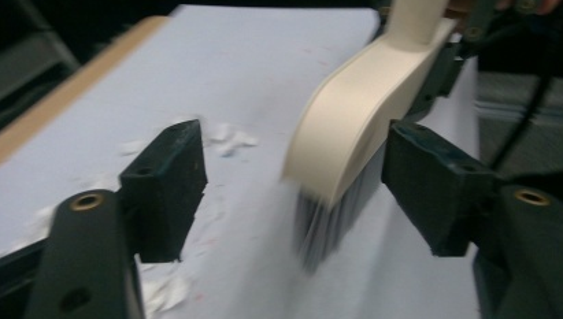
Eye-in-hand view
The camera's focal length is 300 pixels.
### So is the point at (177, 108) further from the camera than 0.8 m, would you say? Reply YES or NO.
NO

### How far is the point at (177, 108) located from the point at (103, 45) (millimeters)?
As the crow flies, the point at (177, 108) to the point at (103, 45) is 1719 mm.

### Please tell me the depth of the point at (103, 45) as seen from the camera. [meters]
The point at (103, 45) sits 1.707 m from the camera.

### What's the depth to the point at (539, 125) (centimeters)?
From the viewpoint of this photo, the point at (539, 125) is 118.4 cm away.

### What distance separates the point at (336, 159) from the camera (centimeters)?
Along the camera's viewing axis, the point at (336, 159) is 11.8 cm out.

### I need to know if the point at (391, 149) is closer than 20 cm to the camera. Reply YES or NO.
YES

